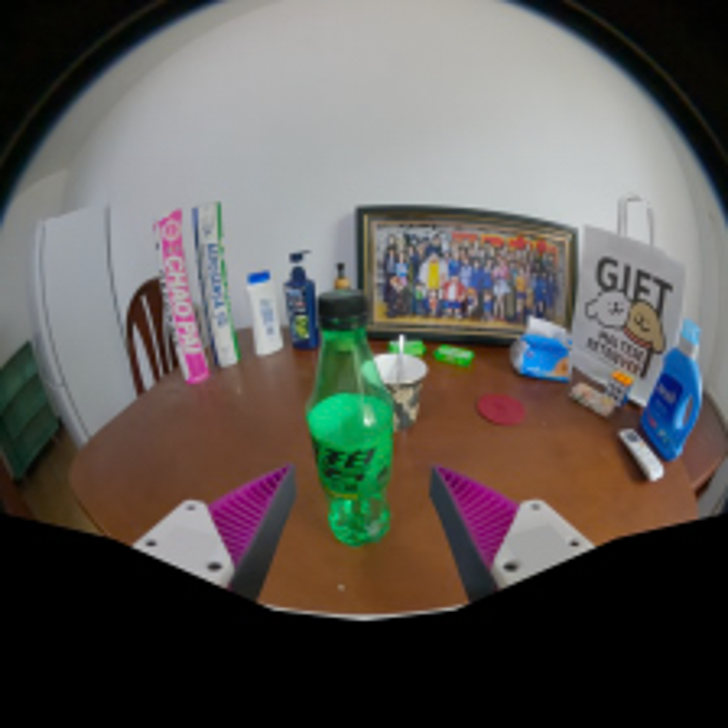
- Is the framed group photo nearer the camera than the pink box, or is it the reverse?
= pink box
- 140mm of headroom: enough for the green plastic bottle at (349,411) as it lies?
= No.
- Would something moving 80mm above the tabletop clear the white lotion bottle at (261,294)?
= No.
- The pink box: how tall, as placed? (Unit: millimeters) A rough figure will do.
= 356
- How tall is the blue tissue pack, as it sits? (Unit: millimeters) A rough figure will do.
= 87
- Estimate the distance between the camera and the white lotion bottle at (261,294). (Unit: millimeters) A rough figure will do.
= 631
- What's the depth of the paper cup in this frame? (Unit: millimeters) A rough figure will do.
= 377
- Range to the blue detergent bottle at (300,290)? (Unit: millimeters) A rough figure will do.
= 643
